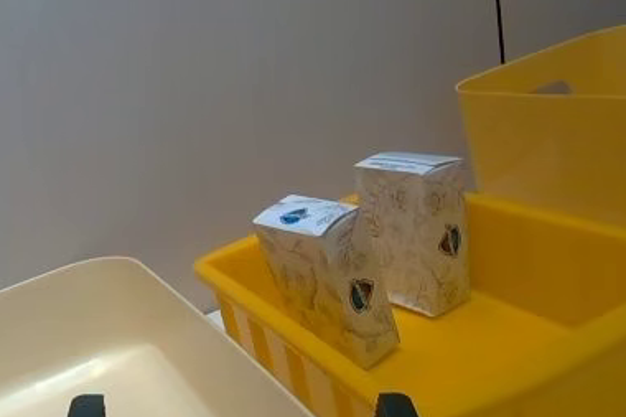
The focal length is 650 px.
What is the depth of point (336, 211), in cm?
35.6
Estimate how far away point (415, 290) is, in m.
0.428
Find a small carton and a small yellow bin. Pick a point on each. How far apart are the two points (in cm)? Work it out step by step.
Small carton: pixel (322, 257), depth: about 35.3 cm
Small yellow bin: pixel (574, 343), depth: about 25.3 cm
Difference across the image: about 9.2 cm
Depth difference = 35.3 - 25.3 = 10.0 cm
Straight-line distance = sqrt(difference across the image^2 + depth difference^2) = sqrt(9.2^2 + 10.0^2) = 13.6 cm
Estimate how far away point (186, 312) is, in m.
0.366
